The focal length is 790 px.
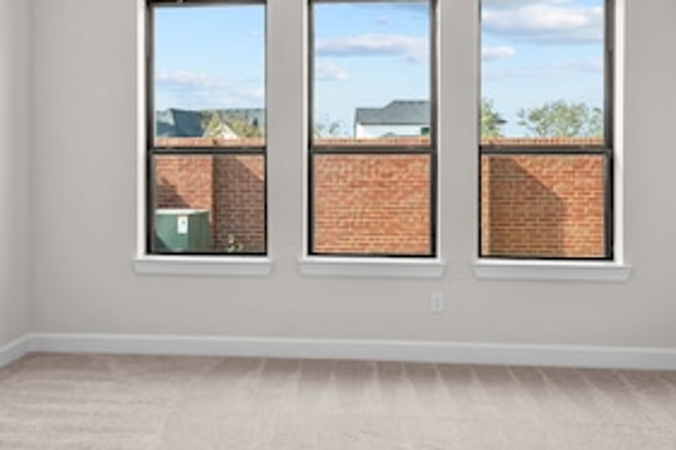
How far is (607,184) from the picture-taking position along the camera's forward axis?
4.86m

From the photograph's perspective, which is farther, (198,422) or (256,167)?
(256,167)

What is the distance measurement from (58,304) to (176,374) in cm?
105

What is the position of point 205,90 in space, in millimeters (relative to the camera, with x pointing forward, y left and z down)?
(5029, 864, -880)

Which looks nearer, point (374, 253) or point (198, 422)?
point (198, 422)

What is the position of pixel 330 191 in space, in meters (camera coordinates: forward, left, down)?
(5.01, 0.05, -0.22)

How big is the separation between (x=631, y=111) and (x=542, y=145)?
54 cm

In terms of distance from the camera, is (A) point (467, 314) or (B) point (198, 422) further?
(A) point (467, 314)

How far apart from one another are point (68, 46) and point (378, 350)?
2.73 metres

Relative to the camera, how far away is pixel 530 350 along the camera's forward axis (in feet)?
15.7

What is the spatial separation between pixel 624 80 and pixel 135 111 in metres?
2.97

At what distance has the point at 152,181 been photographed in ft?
16.7

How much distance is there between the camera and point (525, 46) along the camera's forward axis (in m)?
4.87

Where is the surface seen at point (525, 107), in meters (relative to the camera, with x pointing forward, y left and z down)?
(4.88, -1.16, -0.74)

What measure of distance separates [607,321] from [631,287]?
0.80ft

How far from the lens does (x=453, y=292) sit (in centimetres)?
484

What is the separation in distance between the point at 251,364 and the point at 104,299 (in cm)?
106

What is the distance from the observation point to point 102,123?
4907 millimetres

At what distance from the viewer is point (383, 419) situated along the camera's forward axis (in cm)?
376

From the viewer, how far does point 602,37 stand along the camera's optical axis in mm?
4828

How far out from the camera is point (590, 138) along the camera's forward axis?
4.88 m
